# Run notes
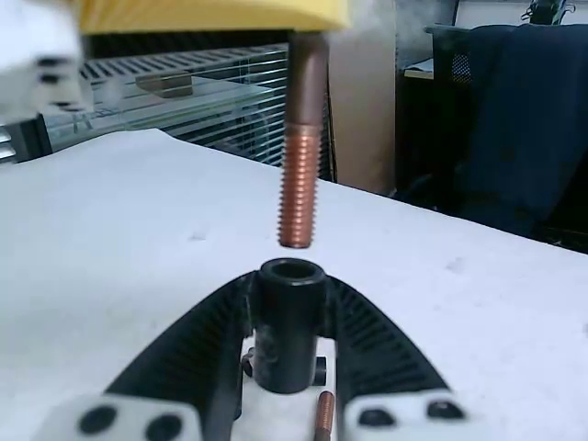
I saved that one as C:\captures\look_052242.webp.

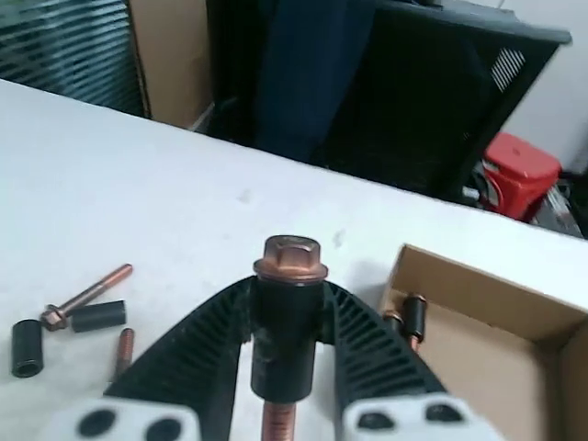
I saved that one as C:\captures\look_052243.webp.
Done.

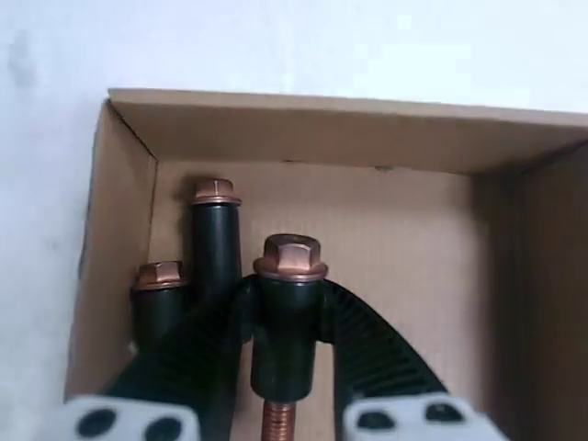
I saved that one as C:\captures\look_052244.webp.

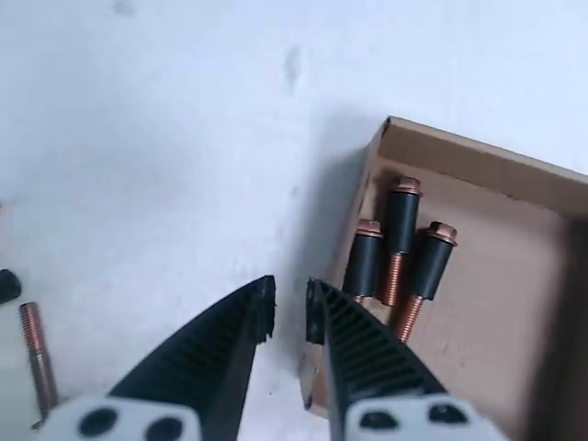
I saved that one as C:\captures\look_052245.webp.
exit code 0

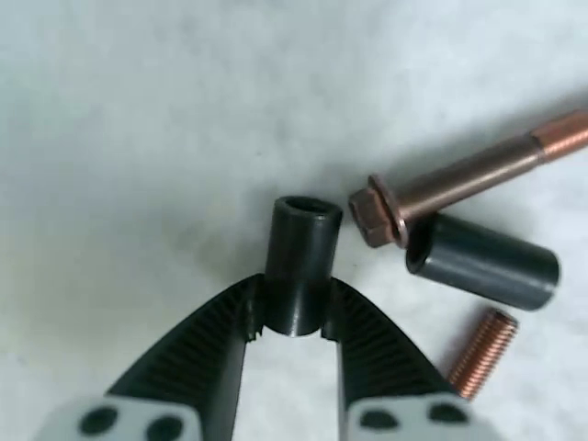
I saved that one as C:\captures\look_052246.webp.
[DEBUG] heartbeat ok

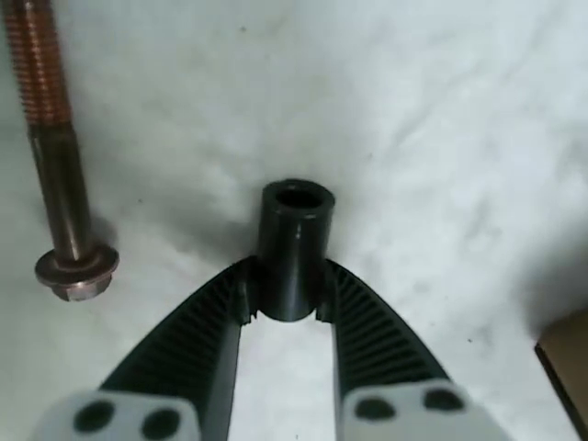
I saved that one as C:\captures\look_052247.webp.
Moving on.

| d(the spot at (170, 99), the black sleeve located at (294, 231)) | 46mm |
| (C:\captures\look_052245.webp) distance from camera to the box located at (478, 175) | 222mm |
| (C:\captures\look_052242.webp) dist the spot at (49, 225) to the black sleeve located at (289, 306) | 351mm |
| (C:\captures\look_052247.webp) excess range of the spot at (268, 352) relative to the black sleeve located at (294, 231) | 50mm |
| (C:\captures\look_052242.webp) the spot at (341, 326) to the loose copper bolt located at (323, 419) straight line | 134mm |
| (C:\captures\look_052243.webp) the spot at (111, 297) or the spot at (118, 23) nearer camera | the spot at (111, 297) |
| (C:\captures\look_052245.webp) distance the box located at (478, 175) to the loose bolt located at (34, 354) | 256mm |
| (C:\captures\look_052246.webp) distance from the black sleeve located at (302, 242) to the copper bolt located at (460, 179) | 47mm |
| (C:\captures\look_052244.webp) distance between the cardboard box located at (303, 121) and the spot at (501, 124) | 60mm |
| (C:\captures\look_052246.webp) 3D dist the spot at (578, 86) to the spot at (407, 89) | 45mm |
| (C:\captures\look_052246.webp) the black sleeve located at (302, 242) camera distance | 107mm |
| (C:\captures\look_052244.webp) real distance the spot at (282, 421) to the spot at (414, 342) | 61mm |
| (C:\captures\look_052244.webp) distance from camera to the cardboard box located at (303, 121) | 131mm |
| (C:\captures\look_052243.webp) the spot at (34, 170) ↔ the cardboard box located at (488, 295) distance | 424mm |
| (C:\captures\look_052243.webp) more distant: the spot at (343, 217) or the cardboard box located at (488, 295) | the spot at (343, 217) |
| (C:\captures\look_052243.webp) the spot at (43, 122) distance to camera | 486mm |
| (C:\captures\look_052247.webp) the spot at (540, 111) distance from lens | 105mm |
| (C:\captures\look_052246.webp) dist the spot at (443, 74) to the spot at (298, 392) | 110mm |
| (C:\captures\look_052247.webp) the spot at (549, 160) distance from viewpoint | 110mm |
